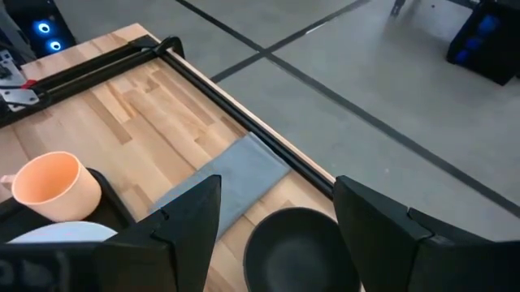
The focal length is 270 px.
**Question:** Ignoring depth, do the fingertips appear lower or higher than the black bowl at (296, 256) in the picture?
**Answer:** Higher

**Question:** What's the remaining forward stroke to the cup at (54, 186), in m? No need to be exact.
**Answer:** 0.27 metres

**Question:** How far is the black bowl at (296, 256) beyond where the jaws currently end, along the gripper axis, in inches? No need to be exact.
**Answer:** 8 inches

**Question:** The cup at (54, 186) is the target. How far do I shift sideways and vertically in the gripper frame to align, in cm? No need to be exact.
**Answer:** Left: 33 centimetres and down: 15 centimetres

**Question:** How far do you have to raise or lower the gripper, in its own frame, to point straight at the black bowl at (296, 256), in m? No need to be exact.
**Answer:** Down: 0.23 metres

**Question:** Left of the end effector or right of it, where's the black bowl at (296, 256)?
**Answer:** Right

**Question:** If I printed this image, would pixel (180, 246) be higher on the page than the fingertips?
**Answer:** No

